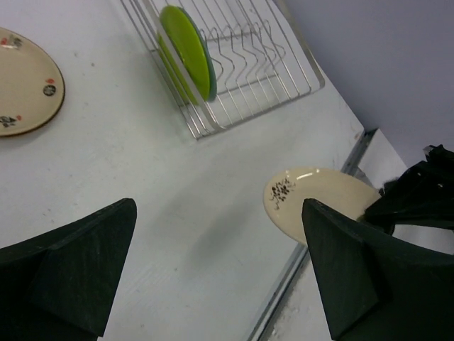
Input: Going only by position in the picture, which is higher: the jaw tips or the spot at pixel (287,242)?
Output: The jaw tips are higher in the picture.
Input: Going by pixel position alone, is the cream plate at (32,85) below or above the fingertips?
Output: The cream plate at (32,85) appears above the fingertips in the photo.
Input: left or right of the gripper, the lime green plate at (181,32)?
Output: Confirmed: left.
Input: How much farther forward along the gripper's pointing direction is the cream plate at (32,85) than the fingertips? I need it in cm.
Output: Estimated 23.9 centimeters.
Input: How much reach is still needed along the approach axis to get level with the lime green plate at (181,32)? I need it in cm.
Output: Around 30.7 centimeters forward.
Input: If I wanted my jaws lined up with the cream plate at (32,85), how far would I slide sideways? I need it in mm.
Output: Approximately 255 millimeters to the left.
